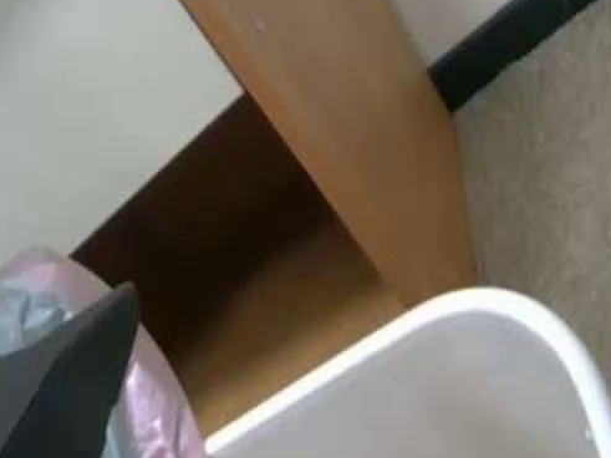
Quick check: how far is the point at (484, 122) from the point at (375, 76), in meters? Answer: 0.20 meters
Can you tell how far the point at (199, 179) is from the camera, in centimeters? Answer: 75 centimeters
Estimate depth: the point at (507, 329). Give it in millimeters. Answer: 148 millimeters
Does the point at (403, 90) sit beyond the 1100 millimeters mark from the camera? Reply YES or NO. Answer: NO
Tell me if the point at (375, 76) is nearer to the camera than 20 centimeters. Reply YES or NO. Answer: NO
